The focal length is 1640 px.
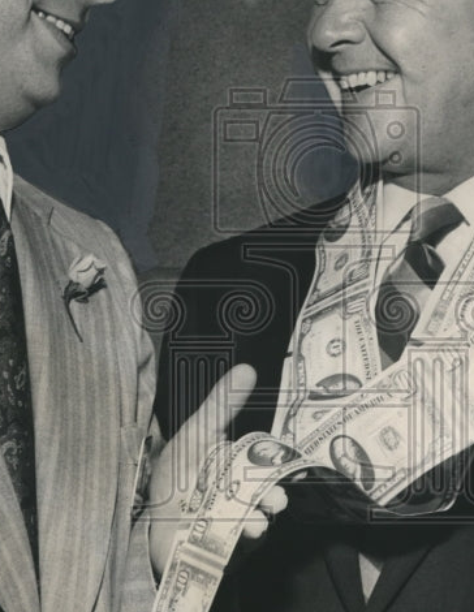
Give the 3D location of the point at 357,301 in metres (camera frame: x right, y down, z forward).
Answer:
(0.18, -0.01, 2.39)

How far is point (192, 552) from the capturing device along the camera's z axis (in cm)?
228

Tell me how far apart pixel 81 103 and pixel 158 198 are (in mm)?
180

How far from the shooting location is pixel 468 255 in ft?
7.75

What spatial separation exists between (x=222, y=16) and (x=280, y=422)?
616 millimetres

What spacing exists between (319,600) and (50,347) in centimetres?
53

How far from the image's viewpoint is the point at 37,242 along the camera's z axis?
235cm

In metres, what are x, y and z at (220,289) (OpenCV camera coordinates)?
(-0.02, -0.02, 2.44)

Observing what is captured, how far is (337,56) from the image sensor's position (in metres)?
2.41

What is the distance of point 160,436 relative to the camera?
238 centimetres

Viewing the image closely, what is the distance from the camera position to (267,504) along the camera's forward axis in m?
2.29

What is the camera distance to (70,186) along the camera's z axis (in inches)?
94.6

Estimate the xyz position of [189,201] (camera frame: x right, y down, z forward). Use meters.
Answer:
(-0.07, -0.16, 2.44)

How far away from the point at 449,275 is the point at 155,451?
0.49 m

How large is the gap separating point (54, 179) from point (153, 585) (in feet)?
1.99

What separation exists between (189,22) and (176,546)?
30.7 inches

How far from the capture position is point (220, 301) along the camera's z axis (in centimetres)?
244

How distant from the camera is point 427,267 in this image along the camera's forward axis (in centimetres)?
238
